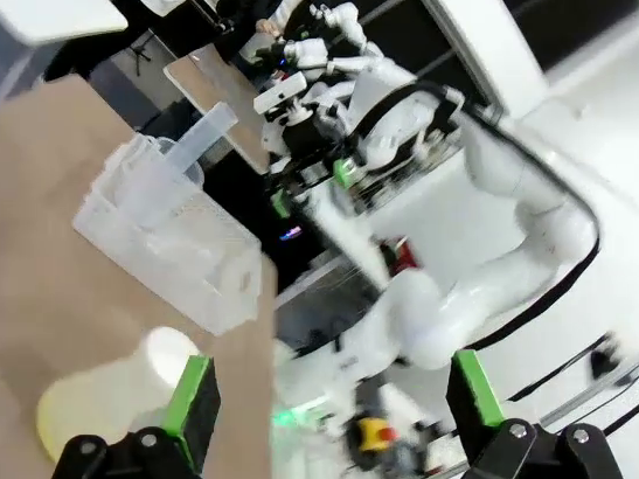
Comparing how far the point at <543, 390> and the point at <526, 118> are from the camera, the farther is the point at <526, 118>.
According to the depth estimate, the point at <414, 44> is 4.1 m from the camera.
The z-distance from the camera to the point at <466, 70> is 4.3 m.
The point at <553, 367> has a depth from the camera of 2.4 m.
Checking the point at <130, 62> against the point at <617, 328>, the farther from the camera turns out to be the point at <130, 62>.
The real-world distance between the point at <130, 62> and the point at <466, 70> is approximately 3.5 m.
